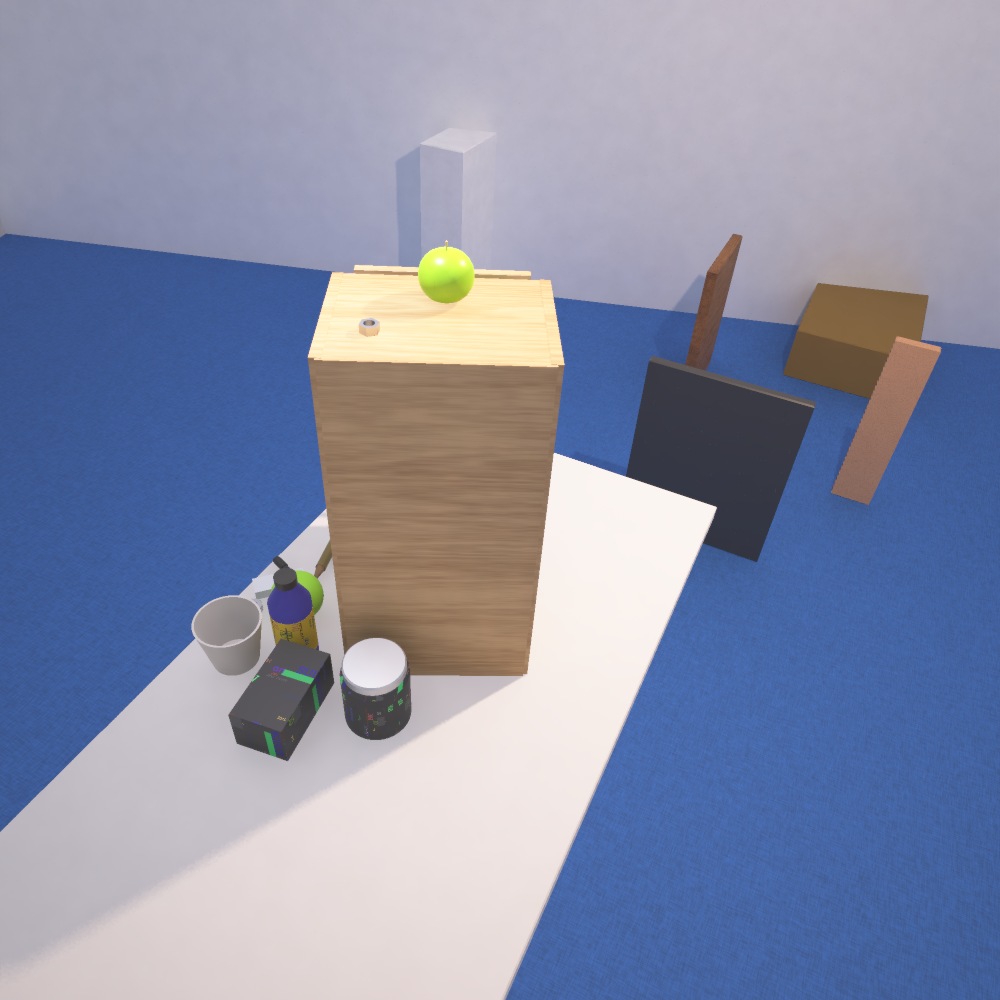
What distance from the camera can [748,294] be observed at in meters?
3.735

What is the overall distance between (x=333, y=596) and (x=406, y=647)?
0.199m

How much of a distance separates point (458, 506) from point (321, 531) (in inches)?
19.10

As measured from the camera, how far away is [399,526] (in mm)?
937

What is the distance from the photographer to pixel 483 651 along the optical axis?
43.13 inches

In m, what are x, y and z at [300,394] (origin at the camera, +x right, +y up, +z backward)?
(-0.785, 0.415, -3.161)

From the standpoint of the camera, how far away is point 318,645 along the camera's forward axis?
1147 mm

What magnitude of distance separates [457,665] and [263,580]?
0.338m

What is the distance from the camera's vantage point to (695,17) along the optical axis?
3056mm

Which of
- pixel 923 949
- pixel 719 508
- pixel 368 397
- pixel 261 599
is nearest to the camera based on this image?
pixel 368 397

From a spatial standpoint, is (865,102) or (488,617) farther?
(865,102)

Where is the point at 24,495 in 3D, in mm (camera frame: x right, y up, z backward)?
(-1565, 15, -2645)

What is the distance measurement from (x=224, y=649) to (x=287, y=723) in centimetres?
14.4

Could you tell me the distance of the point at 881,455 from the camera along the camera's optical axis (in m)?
2.694

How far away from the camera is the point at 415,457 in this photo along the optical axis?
2.857ft

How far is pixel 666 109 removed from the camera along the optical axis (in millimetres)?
3277

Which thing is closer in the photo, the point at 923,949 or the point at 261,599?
the point at 261,599

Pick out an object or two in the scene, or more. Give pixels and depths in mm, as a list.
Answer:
- nut [369, 327]: 820 mm
- cup [229, 629]: 1141 mm
